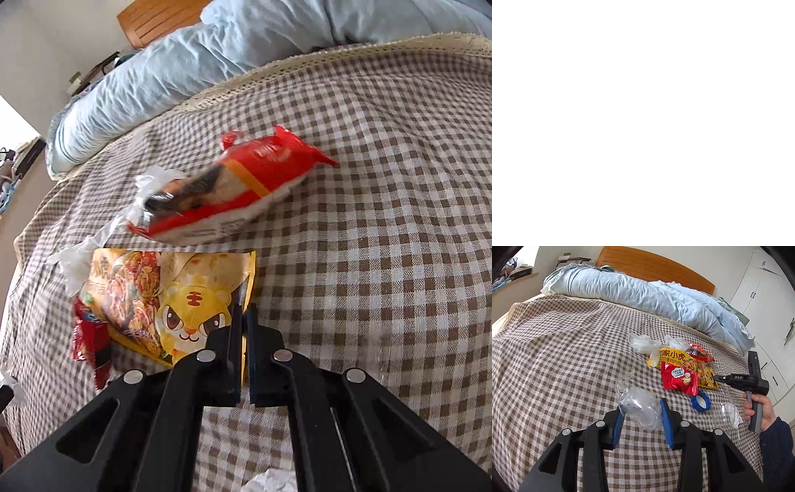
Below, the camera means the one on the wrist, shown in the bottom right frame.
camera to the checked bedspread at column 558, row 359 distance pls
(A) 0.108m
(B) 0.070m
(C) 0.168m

C

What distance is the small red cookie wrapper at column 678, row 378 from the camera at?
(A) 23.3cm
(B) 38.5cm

A

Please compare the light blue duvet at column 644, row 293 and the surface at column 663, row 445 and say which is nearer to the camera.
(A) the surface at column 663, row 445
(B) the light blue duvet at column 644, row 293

A

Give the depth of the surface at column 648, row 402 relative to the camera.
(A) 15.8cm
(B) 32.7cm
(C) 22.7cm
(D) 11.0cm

D

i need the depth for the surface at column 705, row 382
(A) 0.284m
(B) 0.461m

A

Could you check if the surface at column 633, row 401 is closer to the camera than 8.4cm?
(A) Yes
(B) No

B

